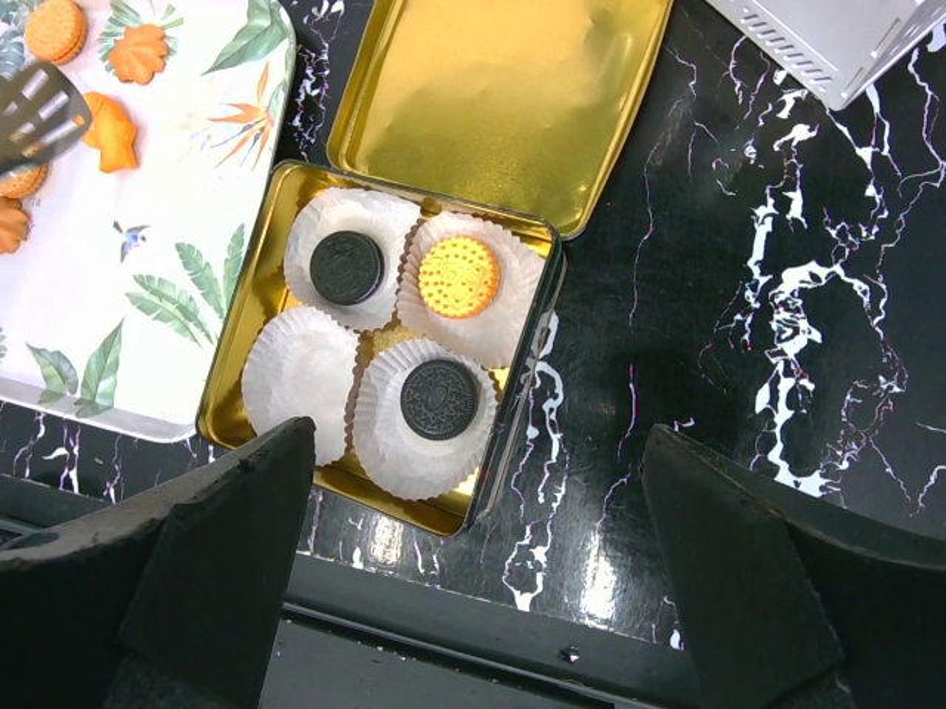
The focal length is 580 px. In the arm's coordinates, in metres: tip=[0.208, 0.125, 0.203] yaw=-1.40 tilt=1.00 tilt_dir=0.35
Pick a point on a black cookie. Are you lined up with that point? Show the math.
Black cookie: at (441, 392)
Spot straight below the gripper: (565, 426)
Error right in the image ≈ -0.069 m
Error up in the image ≈ 0.020 m
Image right, in the arm's axes = (cos(yaw), sin(yaw)) = (cos(-1.40), sin(-1.40)) = (0.170, -0.985)
Image up, in the arm's axes = (-sin(yaw), cos(yaw)) = (0.985, 0.170)
Move = error right · image right + error up · image up = -0.069 · (0.170, -0.985) + 0.020 · (0.985, 0.170) = (0.008, 0.071) m
Target = tip + move = (0.208, 0.125) + (0.008, 0.071) = (0.216, 0.196) m
Distance to move = √(0.008² + 0.071²) = 0.071 m
Lined up (within 0.02 m)? 0.071 ≥ 0.02, so no
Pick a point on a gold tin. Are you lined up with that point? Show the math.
Gold tin: at (488, 102)
Spot straight below the gripper: (565, 426)
Error right in the image ≈ -0.041 m
Error up in the image ≈ 0.196 m
Image right, in the arm's axes = (cos(yaw), sin(yaw)) = (cos(-1.40), sin(-1.40)) = (0.170, -0.985)
Image up, in the arm's axes = (-sin(yaw), cos(yaw)) = (0.985, 0.170)
Move = error right · image right + error up · image up = -0.041 · (0.170, -0.985) + 0.196 · (0.985, 0.170) = (0.186, 0.074) m
Target = tip + move = (0.208, 0.125) + (0.186, 0.074) = (0.394, 0.199) m
Distance to move = √(0.186² + 0.074²) = 0.200 m
Lined up (within 0.02 m)? 0.200 ≥ 0.02, so no
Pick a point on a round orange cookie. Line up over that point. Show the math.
Round orange cookie: at (458, 279)
Spot straight below the gripper: (565, 426)
Error right in the image ≈ -0.057 m
Error up in the image ≈ 0.084 m
Image right, in the arm's axes = (cos(yaw), sin(yaw)) = (cos(-1.40), sin(-1.40)) = (0.170, -0.985)
Image up, in the arm's axes = (-sin(yaw), cos(yaw)) = (0.985, 0.170)
Move = error right · image right + error up · image up = -0.057 · (0.170, -0.985) + 0.084 · (0.985, 0.170) = (0.073, 0.070) m
Target = tip + move = (0.208, 0.125) + (0.073, 0.070) = (0.281, 0.195) m
Distance to move = √(0.073² + 0.070²) = 0.101 m
Lined up to begin with (within 0.02 m)? 0.101 ≥ 0.02, so no
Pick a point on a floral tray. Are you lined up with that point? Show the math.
Floral tray: at (116, 291)
Spot straight below the gripper: (565, 426)
Error right in the image ≈ -0.311 m
Error up in the image ≈ 0.095 m
Image right, in the arm's axes = (cos(yaw), sin(yaw)) = (cos(-1.40), sin(-1.40)) = (0.170, -0.985)
Image up, in the arm's axes = (-sin(yaw), cos(yaw)) = (0.985, 0.170)
Move = error right · image right + error up · image up = -0.311 · (0.170, -0.985) + 0.095 · (0.985, 0.170) = (0.041, 0.322) m
Target = tip + move = (0.208, 0.125) + (0.041, 0.322) = (0.249, 0.447) m
Distance to move = √(0.041² + 0.322²) = 0.325 m
Lined up (within 0.02 m)? 0.325 ≥ 0.02, so no
